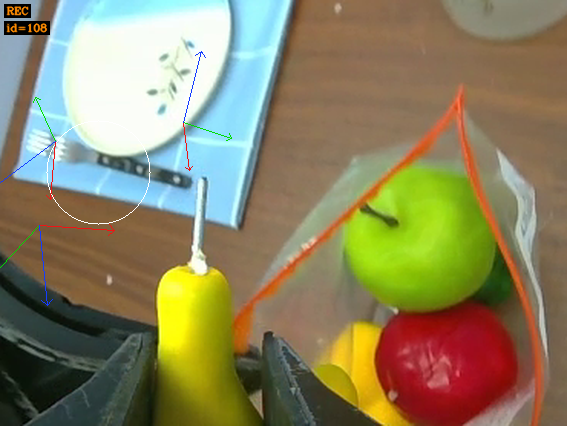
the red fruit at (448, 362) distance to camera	317 mm
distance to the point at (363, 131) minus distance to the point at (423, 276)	186 mm
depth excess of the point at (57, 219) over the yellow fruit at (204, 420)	509 mm
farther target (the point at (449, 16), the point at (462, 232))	the point at (449, 16)
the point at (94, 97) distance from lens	622 mm
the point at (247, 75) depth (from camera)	545 mm
